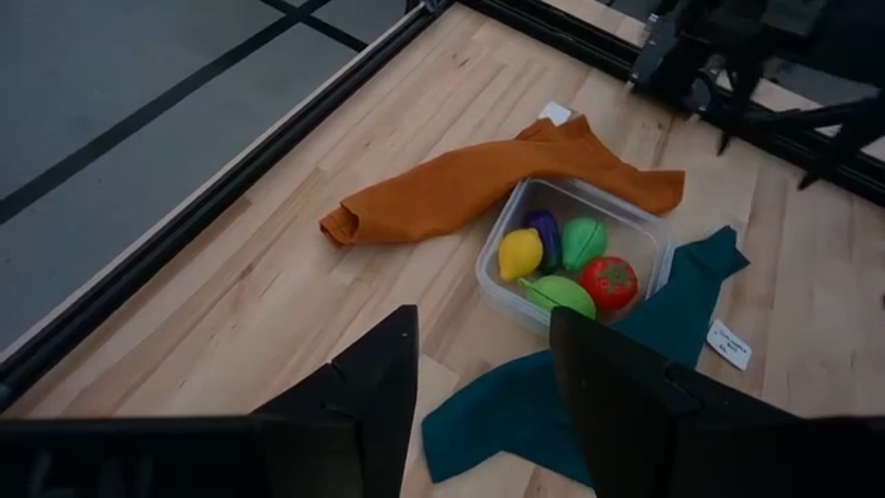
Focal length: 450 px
width check, the red tomato near (610,284) vs 3 cm: is it wider
Return a boolean. -> True
How far does the orange cloth near (412,208) lie from the point of view of this shot? -> 49.4 cm.
Compute the depth of the light green fruit near (551,291) in camera coordinates. -> 43.1 cm.
how far is it the light green fruit near (551,291) to the red tomato near (610,284) -> 6.2 cm.
